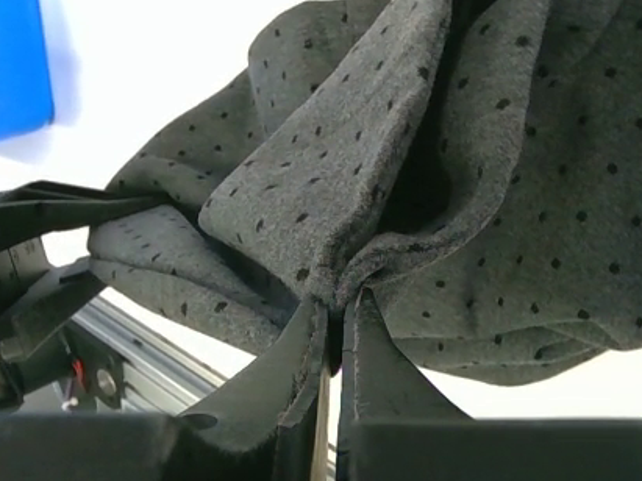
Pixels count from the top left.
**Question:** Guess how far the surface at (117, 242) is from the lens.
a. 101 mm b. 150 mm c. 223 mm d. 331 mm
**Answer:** d.

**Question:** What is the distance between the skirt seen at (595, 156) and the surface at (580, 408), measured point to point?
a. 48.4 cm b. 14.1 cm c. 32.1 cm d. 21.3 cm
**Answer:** b.

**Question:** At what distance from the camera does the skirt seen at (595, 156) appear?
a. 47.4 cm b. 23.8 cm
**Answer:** b.

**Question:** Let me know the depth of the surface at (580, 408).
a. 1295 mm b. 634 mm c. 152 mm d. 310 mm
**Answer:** d.

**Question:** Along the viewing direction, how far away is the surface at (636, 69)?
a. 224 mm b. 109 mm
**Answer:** a.

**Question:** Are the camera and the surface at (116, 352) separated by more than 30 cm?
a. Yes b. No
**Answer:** a.

